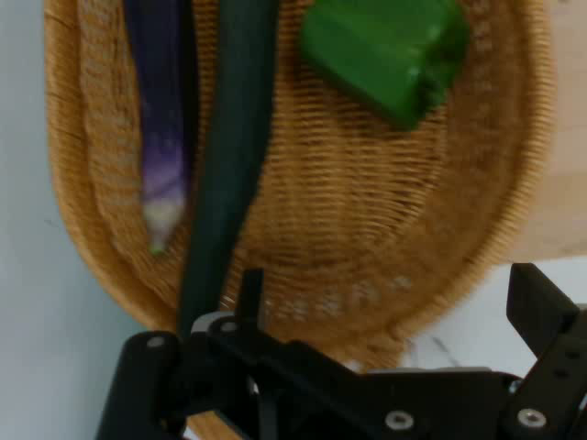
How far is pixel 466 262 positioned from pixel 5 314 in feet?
1.26

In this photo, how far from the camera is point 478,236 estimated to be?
0.888 ft

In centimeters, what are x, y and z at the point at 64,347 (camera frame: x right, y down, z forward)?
(-18.6, 10.5, 45.5)

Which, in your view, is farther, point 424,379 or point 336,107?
point 336,107

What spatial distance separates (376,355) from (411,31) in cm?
16.0

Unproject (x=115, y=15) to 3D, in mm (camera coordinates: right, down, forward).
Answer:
(-115, -131, 358)

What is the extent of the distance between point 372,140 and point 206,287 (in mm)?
130

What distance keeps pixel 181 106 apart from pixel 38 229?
0.19 m

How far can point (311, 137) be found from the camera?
0.34m

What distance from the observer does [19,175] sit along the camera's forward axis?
43.1 centimetres

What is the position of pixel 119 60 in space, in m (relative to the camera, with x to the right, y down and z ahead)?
(-0.112, -0.102, 0.358)

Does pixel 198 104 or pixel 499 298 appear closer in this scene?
pixel 499 298

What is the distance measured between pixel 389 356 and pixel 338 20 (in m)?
0.17

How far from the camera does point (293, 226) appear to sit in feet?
1.12

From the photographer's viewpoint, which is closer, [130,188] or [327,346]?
[327,346]

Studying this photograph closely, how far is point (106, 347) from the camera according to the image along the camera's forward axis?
1.464 feet

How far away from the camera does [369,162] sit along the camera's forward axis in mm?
331

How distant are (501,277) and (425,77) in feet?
0.40

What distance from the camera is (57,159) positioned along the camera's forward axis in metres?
0.31

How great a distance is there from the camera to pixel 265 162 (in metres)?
0.35

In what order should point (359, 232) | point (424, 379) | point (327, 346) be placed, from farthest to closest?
point (359, 232)
point (327, 346)
point (424, 379)

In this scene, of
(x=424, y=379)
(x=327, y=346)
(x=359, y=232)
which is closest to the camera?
(x=424, y=379)

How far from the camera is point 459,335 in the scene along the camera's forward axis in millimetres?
323
